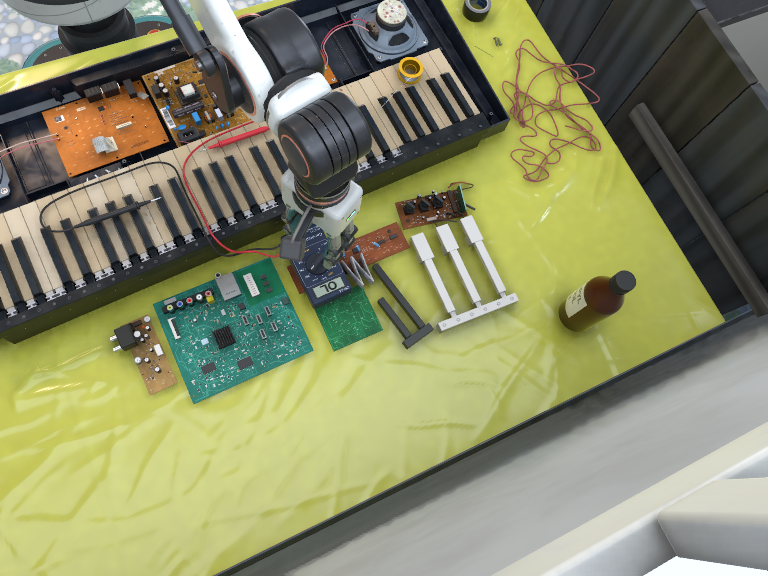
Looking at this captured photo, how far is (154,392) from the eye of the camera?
35.57 inches

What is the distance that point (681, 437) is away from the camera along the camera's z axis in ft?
1.537

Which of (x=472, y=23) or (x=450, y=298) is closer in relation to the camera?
(x=450, y=298)

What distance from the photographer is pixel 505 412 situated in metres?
0.961

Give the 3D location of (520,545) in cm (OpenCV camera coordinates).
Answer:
(8.1, 15.3, 37.4)

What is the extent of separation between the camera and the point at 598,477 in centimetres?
46.9

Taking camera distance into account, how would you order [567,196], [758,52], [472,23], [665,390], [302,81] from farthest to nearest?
[758,52], [472,23], [567,196], [665,390], [302,81]

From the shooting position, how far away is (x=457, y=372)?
3.185ft

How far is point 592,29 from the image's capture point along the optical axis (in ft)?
4.159

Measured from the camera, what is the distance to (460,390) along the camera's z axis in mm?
963

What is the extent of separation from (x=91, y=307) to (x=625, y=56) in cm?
104.9

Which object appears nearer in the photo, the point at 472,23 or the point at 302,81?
the point at 302,81

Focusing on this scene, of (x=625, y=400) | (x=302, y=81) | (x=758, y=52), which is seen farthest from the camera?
(x=758, y=52)

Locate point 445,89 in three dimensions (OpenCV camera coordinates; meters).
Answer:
(0.103, -0.333, 1.060)

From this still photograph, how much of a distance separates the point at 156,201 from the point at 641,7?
903 millimetres

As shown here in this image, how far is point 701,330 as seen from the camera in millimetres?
1046

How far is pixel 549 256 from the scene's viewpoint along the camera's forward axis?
1.054 m

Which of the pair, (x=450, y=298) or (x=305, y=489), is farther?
(x=450, y=298)

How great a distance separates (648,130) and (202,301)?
879 millimetres

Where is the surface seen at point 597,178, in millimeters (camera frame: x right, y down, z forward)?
(375, -192, 1110)

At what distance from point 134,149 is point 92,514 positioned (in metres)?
0.545

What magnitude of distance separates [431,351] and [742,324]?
3.216ft

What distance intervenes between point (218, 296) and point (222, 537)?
34.3cm
